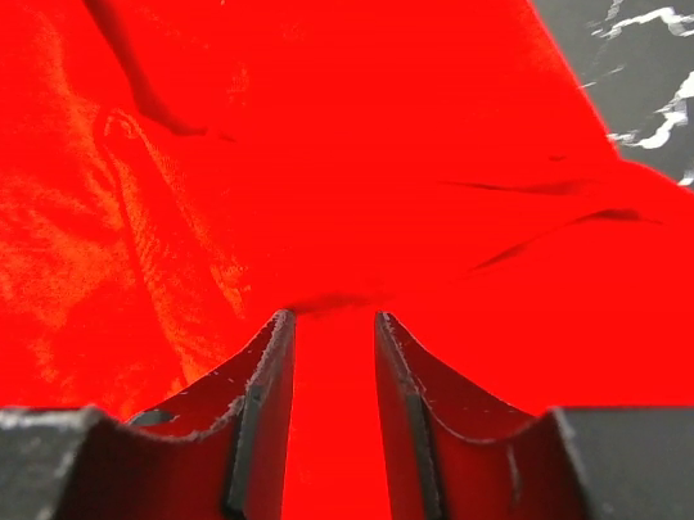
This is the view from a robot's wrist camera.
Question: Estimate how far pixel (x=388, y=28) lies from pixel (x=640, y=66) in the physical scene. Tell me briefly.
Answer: Close to 0.095m.

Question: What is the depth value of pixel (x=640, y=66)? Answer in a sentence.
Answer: Pixel (x=640, y=66) sits about 0.181m away.

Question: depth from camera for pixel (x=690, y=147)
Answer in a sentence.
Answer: Pixel (x=690, y=147) sits about 0.192m away.

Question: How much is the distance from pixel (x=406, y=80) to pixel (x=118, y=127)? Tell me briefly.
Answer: Best guess: 0.090m.

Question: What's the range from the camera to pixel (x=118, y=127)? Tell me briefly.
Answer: Roughly 0.146m from the viewpoint.

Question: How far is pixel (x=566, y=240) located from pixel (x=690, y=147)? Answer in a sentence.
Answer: I get 0.069m.

